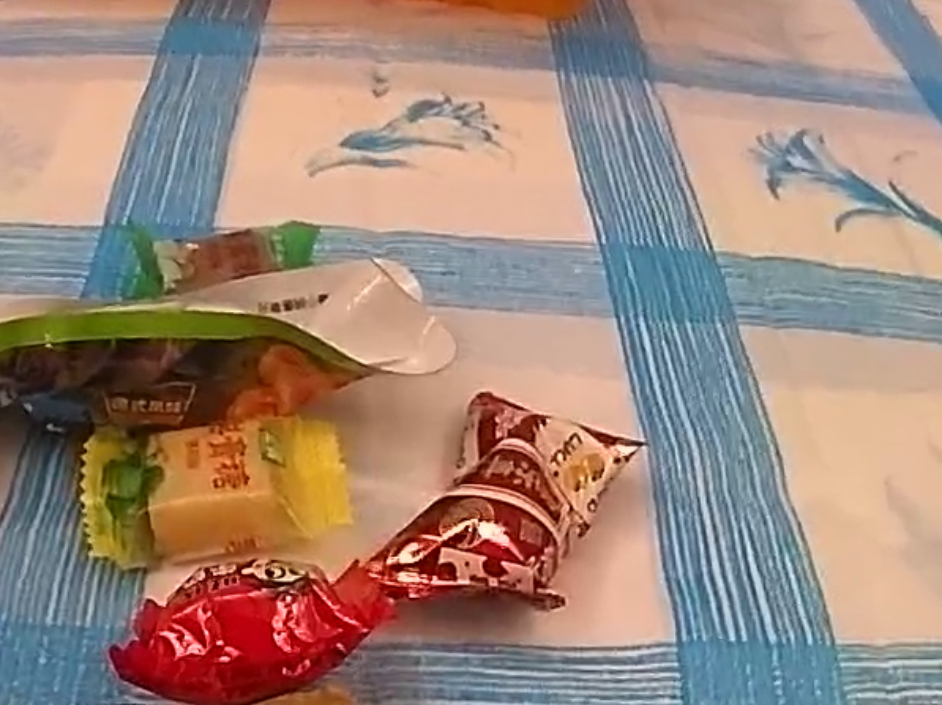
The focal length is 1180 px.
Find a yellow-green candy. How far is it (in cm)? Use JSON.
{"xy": [215, 488], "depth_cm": 19.4}
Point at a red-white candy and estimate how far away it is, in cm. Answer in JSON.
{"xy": [513, 494], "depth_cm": 18.8}
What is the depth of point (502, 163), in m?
0.286
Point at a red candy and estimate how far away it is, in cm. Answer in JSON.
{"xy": [248, 636], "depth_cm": 16.7}
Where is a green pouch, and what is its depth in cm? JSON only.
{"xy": [106, 379], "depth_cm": 20.4}
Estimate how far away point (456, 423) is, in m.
0.223
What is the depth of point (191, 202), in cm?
27.3
